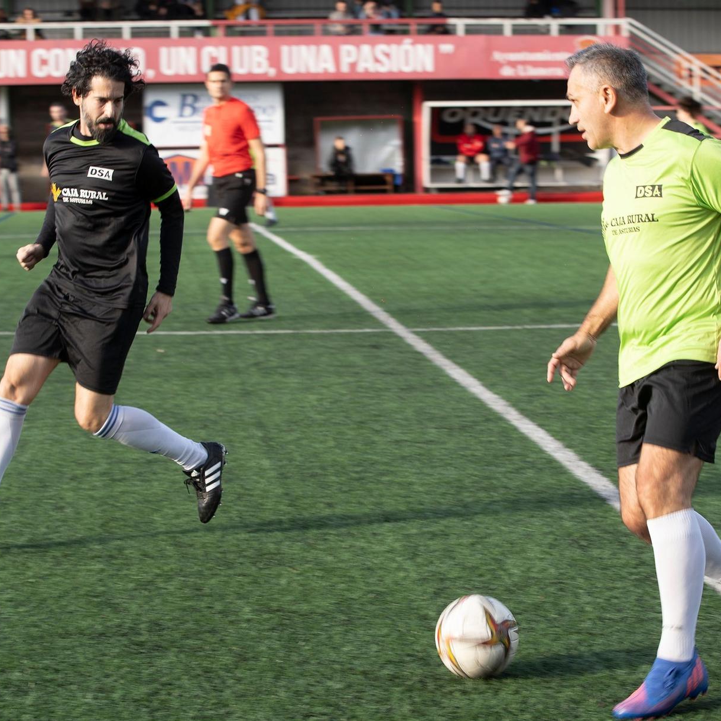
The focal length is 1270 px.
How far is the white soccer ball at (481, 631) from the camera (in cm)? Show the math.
Edges: (476, 594), (476, 678)
Real span ≈ 23.7 cm
Apparent span = 678 - 594 = 84 px
Distance from the camera = focal length · real span / apparent span = 1270 · 23.7 / 84 = 358.3 cm
